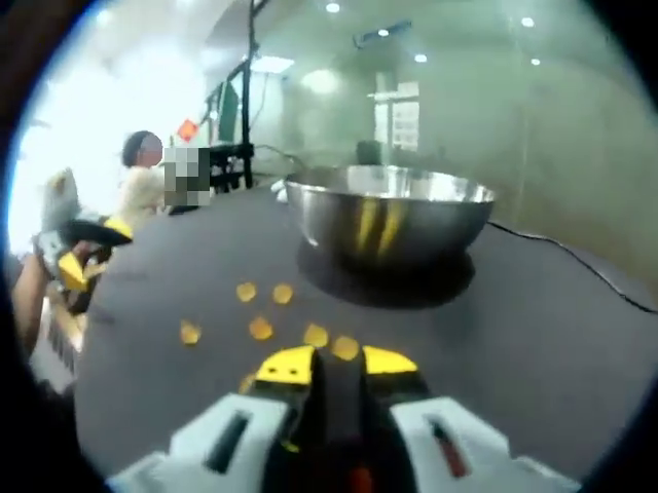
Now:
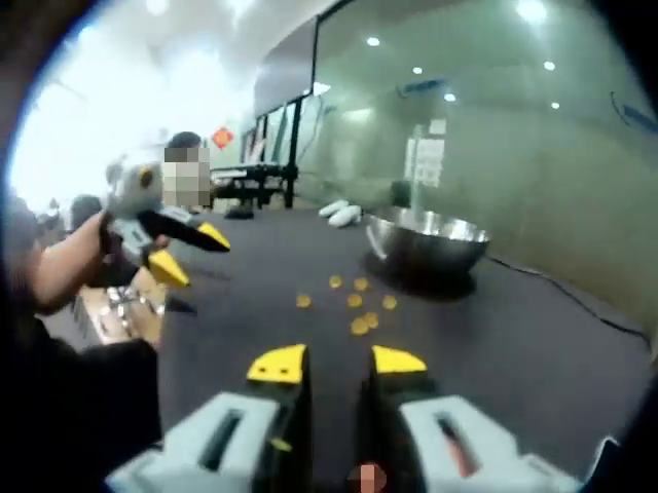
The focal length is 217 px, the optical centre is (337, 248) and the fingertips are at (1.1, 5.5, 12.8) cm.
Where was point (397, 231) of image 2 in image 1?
[331, 200]
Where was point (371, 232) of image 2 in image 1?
[297, 206]
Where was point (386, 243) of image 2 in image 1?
[314, 222]
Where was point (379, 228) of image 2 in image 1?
[304, 199]
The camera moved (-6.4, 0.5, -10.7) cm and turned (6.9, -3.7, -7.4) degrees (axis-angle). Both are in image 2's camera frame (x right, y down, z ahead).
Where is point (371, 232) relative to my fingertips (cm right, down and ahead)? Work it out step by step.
Match in image 1: (297, 206)
Lens distortion: small
With the camera's turn undone = (297, 206) rotated by (-6.9, 3.7, 7.4) degrees = (316, 229)
Parallax in x = 316 - 371 = -55 px
Pixels from centre = 316 - 337 = -21 px
Depth = (focal length · move right - pixels from centre · move ahead) / parallax = (217 · (-6.4) - (-21) · (-10.7)) / (-55) = (-1388.8 - 224.7) / (-55) = -1613.5 / (-55) = 29.3 cm
Right of the camera = (x - centre x) · depth / focal length = (371 - 337) · 29.3 / 217 = 4.6 cm
Down from the camera = (y - centre y) · depth / focal length = (232 - 248) · 29.3 / 217 = -2.2 cm
From the fingertips = (right, down, depth) - fingertips = (4.6, -2.2, 29.3) - (1.1, 5.5, 12.8) = (3.5, -7.7, 16.5) cm
Is that point where the fingertips would close? no
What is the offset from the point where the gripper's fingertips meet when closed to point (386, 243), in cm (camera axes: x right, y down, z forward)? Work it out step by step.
Match in image 1: (314, 222)
Lens distortion: small
With the camera's turn undone = (314, 222) rotated by (-6.9, 3.7, 7.4) degrees = (330, 246)
Parallax in x = 330 - 386 = -56 px
Pixels from centre = 330 - 337 = -7 px
Depth = (focal length · move right - pixels from centre · move ahead) / parallax = (217 · (-6.4) - (-7) · (-10.7)) / (-56) = (-1388.8 - 74.9) / (-56) = -1463.7 / (-56) = 26.1 cm
Right of the camera = (x - centre x) · depth / focal length = (386 - 337) · 26.1 / 217 = 5.9 cm
Down from the camera = (y - centre y) · depth / focal length = (243 - 248) · 26.1 / 217 = -0.6 cm
From the fingertips = (right, down, depth) - fingertips = (5.9, -0.6, 26.1) - (1.1, 5.5, 12.8) = (4.8, -6.1, 13.3) cm
Is that point where the fingertips would close? no
